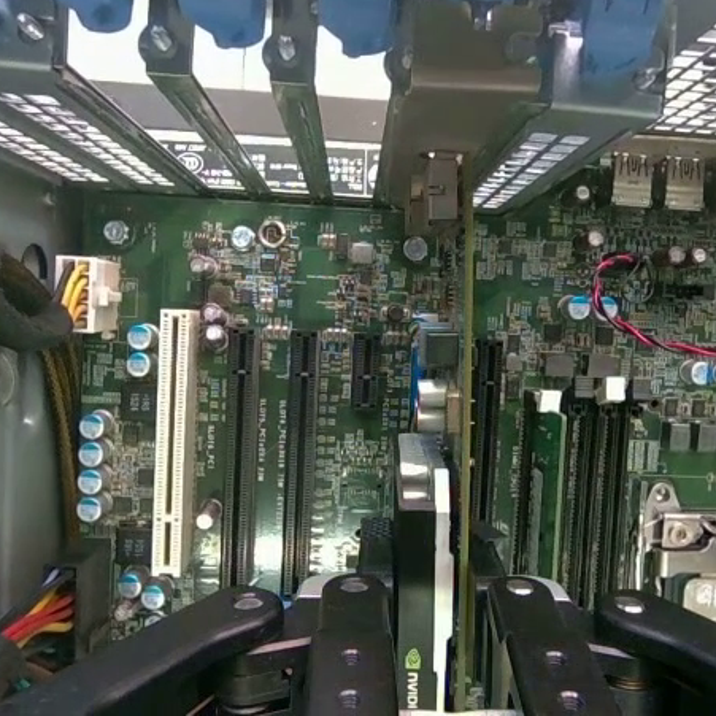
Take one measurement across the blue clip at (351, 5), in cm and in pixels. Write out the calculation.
Actual size ≈ 1.1 cm
Opposite edges: (319, 5), (394, 5)
Size in pixels = 394 - 319 = 75 px
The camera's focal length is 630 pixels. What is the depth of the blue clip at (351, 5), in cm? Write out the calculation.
Depth = focal length * actual size / size in pixels = 630 * 1.1 / 75 = 9.2 cm
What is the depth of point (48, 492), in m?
0.202
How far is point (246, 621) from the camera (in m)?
0.090
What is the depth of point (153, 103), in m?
0.121
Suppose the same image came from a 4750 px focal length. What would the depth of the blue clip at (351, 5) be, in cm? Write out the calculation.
Depth = focal length * actual size / size in pixels = 4750 * 1.1 / 75 = 69.7 cm
